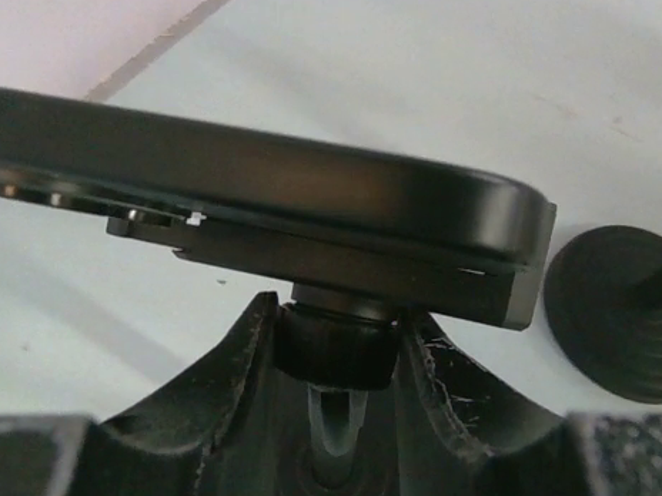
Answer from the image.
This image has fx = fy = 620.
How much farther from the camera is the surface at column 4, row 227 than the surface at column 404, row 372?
25.8 centimeters.
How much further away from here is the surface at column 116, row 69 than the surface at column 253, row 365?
33.8 centimeters.
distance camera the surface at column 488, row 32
49.8 centimeters.
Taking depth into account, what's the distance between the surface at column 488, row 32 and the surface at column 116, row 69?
29.4 centimeters.
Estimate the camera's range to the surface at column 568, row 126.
44.9 centimeters.
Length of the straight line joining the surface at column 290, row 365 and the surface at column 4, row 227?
31.5 centimeters.
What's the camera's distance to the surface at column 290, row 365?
11.4 centimeters.
